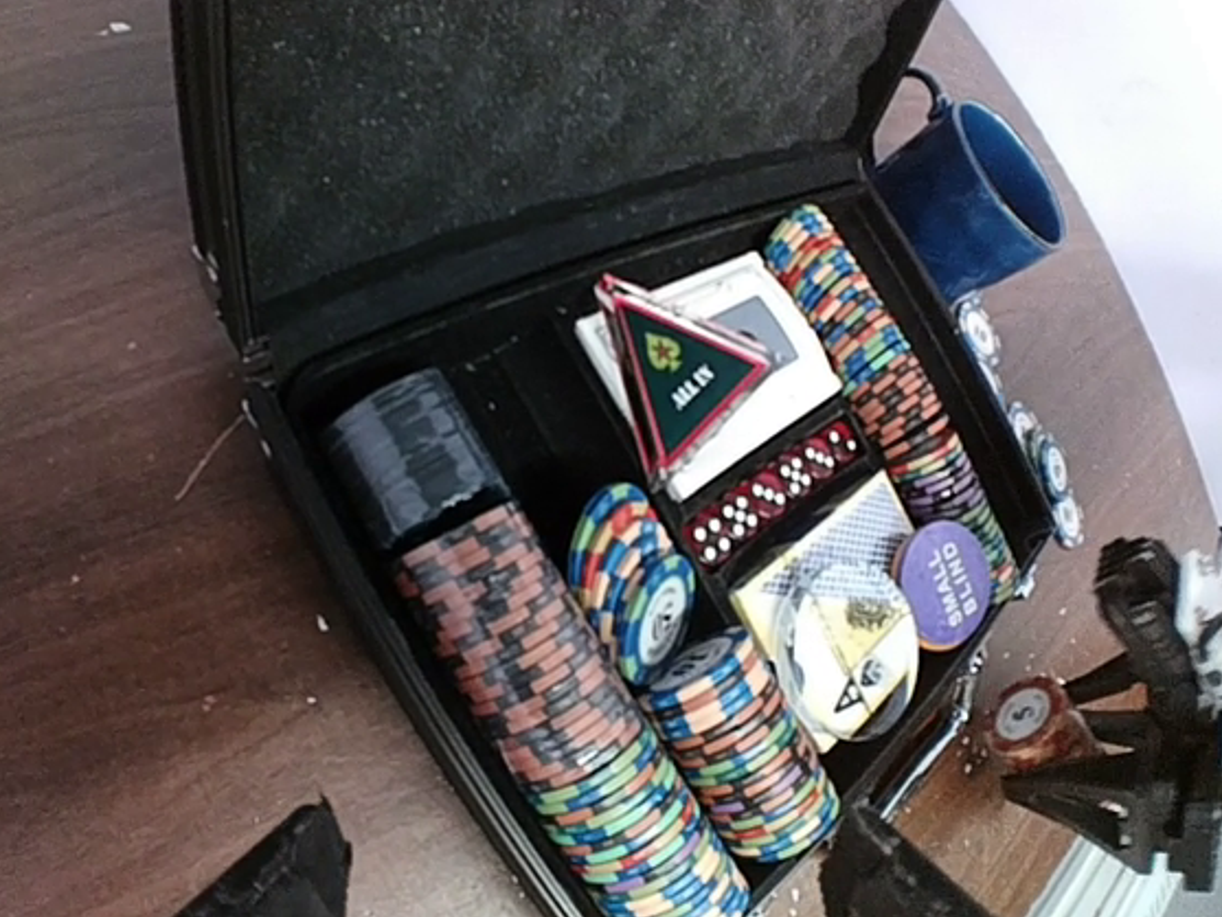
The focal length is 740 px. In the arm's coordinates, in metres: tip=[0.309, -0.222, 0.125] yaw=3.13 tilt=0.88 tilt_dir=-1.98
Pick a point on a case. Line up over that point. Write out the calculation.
Case: pixel (450, 123)
Where the gripper would land: (412, 787)
Gap right in the image ≈ -0.021 m (measured parallel to the ground, though from here the point appears right of the landing spot)
Gap up in the image ≈ 0.160 m
Image right, in the arm's axes = (cos(yaw), sin(yaw)) = (cos(3.13), sin(3.13)) = (-1.000, 0.012)
Image up, in the arm's axes = (-sin(yaw), cos(yaw)) = (-0.012, -1.000)
Move = gap right · image right + gap up · image up = -0.021 · (-1.000, 0.012) + 0.160 · (-0.012, -1.000) = (0.019, -0.160) m
New position = tip + move = (0.309, -0.222) + (0.019, -0.160) = (0.328, -0.382) m
Length of the move = √(0.019² + (-0.160)²) = 0.161 m
Lined up before the move (within 0.02 m)? 0.161 ≥ 0.02, so no
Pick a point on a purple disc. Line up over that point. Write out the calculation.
Purple disc: pixel (942, 562)
Where the gripper would land: (412, 787)
Gap right in the image ≈ 0.182 m
Gap up in the image ≈ 0.073 m
Image right, in the arm's axes = (cos(yaw), sin(yaw)) = (cos(3.13), sin(3.13)) = (-1.000, 0.012)
Image up, in the arm's axes = (-sin(yaw), cos(yaw)) = (-0.012, -1.000)
Move = gap right · image right + gap up · image up = 0.182 · (-1.000, 0.012) + 0.073 · (-0.012, -1.000) = (-0.183, -0.071) m
New position = tip + move = (0.309, -0.222) + (-0.183, -0.071) = (0.126, -0.293) m
Length of the move = √((-0.183)² + (-0.071)²) = 0.196 m
Lined up before the move (within 0.02 m)? 0.196 ≥ 0.02, so no
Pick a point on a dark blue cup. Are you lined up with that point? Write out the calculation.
Dark blue cup: pixel (966, 189)
Where the gripper would land: (412, 787)
Gap right in the image ≈ 0.206 m
Gap up in the image ≈ 0.236 m
Image right, in the arm's axes = (cos(yaw), sin(yaw)) = (cos(3.13), sin(3.13)) = (-1.000, 0.012)
Image up, in the arm's axes = (-sin(yaw), cos(yaw)) = (-0.012, -1.000)
Move = gap right · image right + gap up · image up = 0.206 · (-1.000, 0.012) + 0.236 · (-0.012, -1.000) = (-0.209, -0.234) m
New position = tip + move = (0.309, -0.222) + (-0.209, -0.234) = (0.100, -0.456) m
Length of the move = √((-0.209)² + (-0.234)²) = 0.314 m
Lined up (within 0.02 m)? 0.314 ≥ 0.02, so no
